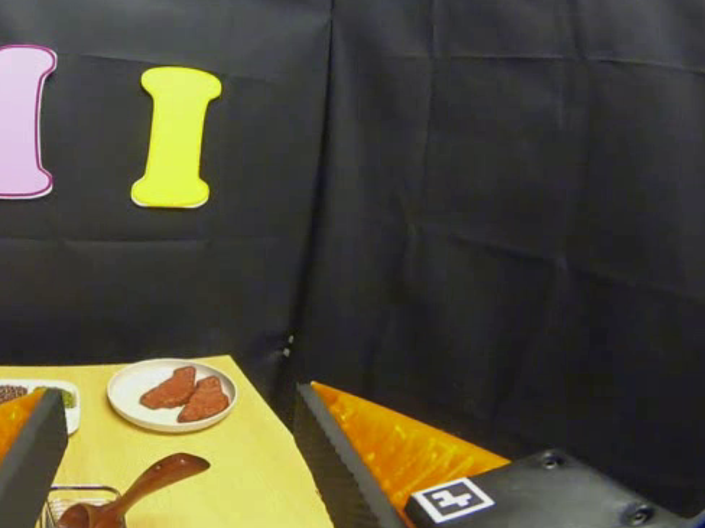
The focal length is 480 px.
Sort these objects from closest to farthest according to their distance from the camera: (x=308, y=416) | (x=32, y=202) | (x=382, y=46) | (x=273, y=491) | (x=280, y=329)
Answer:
(x=308, y=416)
(x=273, y=491)
(x=32, y=202)
(x=382, y=46)
(x=280, y=329)

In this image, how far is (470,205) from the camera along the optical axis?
2.803 feet

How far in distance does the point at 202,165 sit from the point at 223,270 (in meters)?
0.254

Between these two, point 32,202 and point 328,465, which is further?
point 32,202

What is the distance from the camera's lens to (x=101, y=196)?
728mm

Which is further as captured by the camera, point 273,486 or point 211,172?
point 211,172

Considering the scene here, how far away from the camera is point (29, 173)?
0.629 m

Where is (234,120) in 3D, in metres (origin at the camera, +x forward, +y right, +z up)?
(0.863, -0.227, 0.326)

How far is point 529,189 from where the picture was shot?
77.9 cm

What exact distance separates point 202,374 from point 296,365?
453 mm

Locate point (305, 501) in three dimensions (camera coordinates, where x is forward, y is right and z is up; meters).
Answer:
(0.496, -0.024, -0.326)

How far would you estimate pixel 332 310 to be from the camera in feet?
3.540

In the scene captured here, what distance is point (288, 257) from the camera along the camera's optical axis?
1042mm

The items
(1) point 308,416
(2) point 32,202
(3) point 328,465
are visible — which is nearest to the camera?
(3) point 328,465

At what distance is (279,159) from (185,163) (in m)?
0.217

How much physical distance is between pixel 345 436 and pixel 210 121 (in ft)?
2.752

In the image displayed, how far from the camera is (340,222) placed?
1.030m

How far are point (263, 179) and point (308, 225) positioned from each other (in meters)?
0.173

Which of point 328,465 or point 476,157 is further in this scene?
point 476,157

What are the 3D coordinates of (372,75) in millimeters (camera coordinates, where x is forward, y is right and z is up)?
(962, 67, 463)

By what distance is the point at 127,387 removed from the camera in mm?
637

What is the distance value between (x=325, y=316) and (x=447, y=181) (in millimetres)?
447

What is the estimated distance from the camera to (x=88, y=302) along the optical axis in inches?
30.17
